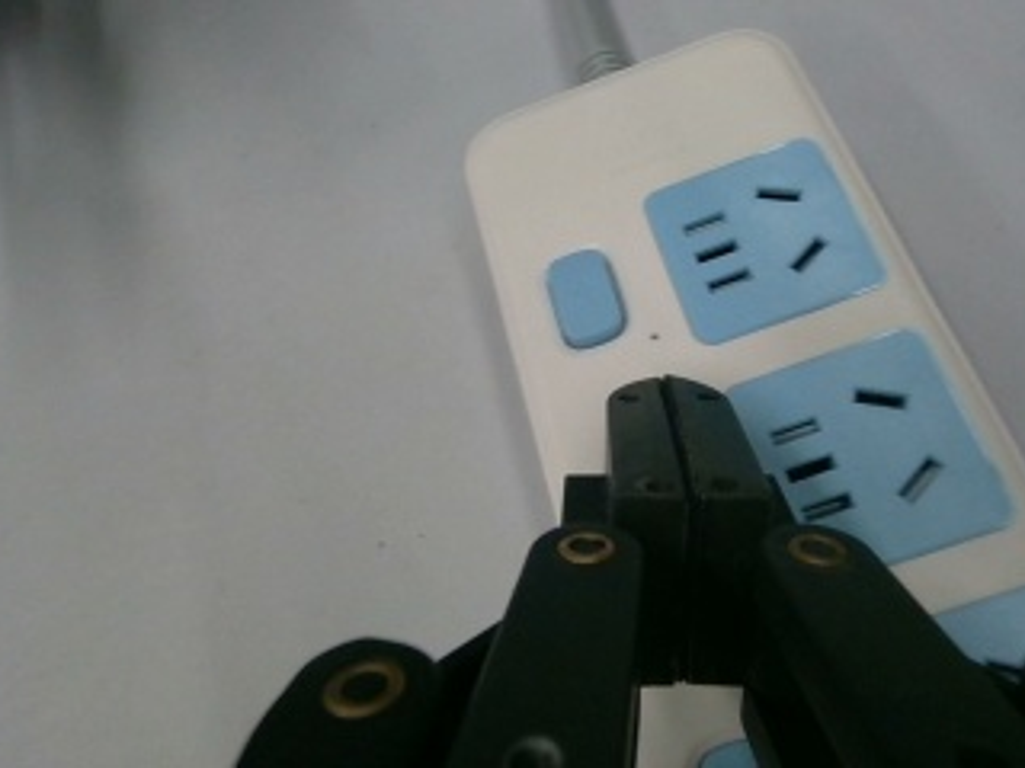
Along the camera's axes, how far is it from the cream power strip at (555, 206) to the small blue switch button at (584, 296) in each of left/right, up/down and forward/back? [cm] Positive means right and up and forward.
[+0.6, -1.9, -1.0]
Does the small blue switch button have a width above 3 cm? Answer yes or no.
No
